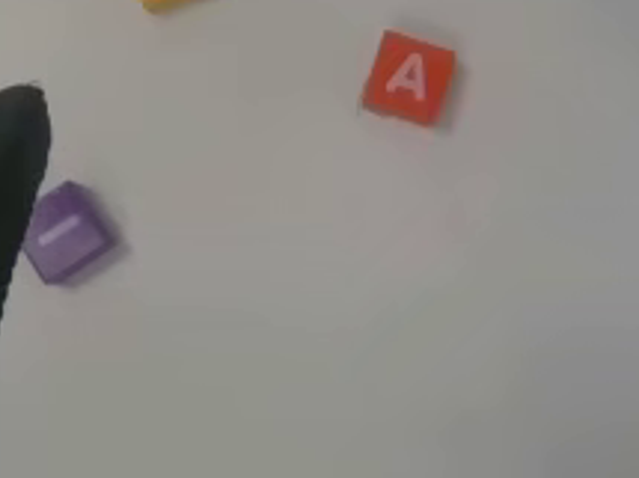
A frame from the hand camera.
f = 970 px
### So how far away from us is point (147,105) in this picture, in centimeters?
About 38.7 cm.

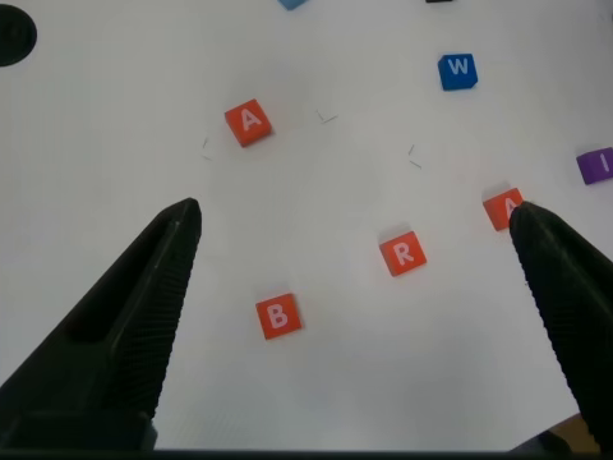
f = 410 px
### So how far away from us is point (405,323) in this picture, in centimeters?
About 34.8 cm.

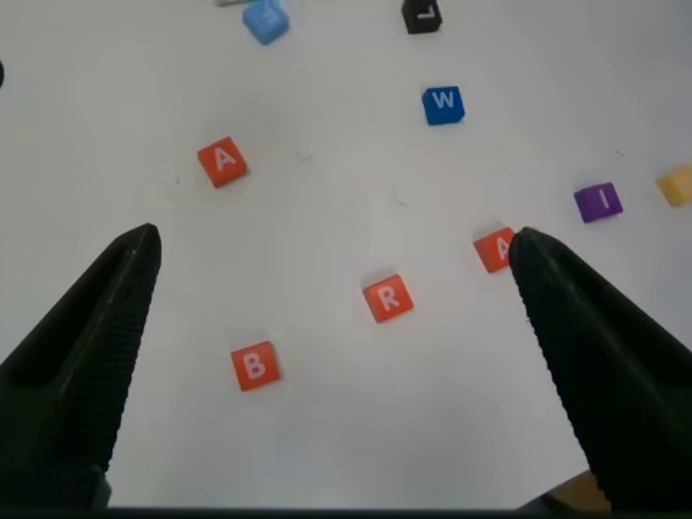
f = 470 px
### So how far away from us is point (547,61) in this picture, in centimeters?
About 48.0 cm.

